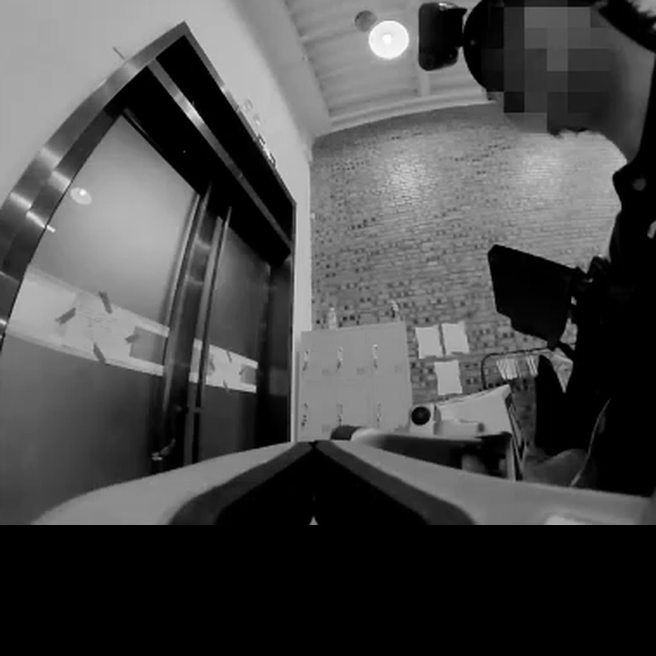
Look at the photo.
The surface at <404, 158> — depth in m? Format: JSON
{"result_m": 4.01}

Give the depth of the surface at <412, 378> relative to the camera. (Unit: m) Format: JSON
{"result_m": 2.17}

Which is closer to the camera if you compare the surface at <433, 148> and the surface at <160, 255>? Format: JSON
{"result": "surface at <160, 255>"}

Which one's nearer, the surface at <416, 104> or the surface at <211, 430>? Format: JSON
{"result": "surface at <211, 430>"}

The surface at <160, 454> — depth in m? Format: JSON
{"result_m": 0.80}

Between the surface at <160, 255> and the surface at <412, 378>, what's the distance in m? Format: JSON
{"result_m": 2.22}

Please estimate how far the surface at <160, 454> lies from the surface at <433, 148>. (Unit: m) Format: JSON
{"result_m": 4.81}

